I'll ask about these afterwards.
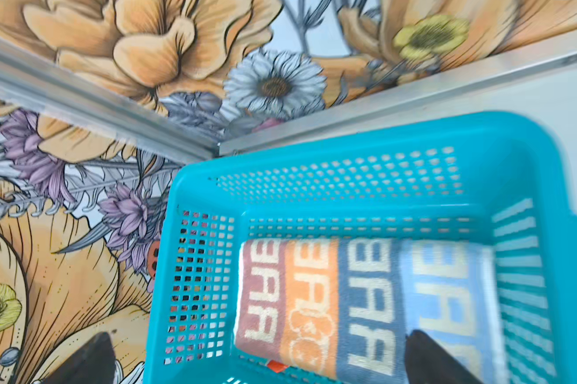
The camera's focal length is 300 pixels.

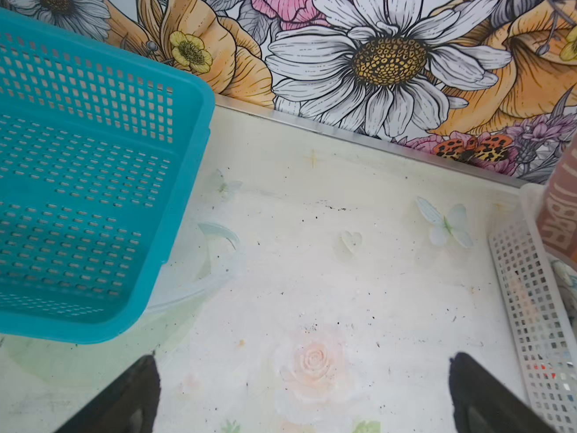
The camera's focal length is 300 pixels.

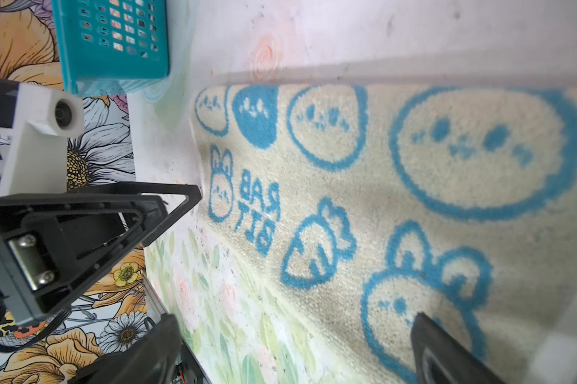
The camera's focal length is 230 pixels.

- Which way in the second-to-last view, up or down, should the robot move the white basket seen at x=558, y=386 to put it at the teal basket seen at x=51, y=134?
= up
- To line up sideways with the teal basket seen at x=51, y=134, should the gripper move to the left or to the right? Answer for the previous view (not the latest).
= left
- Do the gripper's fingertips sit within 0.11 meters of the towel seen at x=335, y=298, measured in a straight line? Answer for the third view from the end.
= no
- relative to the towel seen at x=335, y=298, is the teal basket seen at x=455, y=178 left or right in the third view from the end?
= right
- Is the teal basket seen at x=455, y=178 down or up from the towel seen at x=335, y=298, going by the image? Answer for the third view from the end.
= up
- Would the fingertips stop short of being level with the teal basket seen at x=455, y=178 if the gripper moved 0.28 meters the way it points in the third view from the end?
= no
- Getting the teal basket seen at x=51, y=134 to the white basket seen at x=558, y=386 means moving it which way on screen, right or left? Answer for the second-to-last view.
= right
